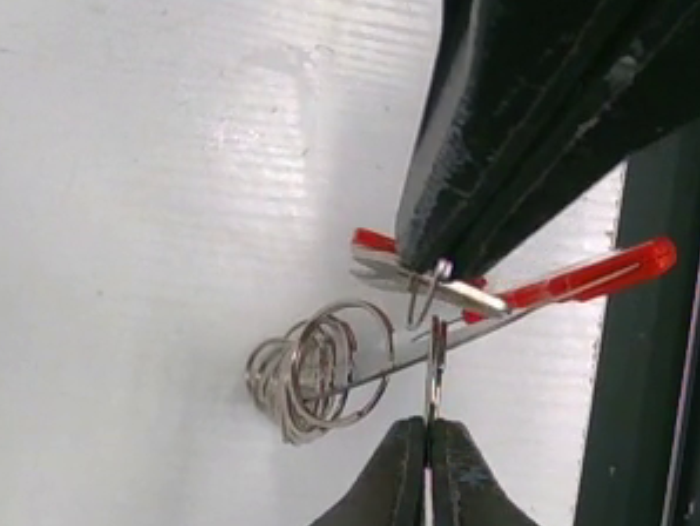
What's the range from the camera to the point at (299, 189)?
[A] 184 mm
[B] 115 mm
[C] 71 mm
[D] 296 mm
D
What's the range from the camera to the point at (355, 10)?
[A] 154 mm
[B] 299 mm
B
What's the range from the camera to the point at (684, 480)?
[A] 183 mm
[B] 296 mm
B
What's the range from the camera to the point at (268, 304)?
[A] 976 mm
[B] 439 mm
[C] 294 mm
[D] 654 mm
C
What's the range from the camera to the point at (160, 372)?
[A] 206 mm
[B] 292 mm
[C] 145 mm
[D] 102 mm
B
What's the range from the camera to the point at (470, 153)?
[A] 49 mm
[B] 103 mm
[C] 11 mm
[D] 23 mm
B
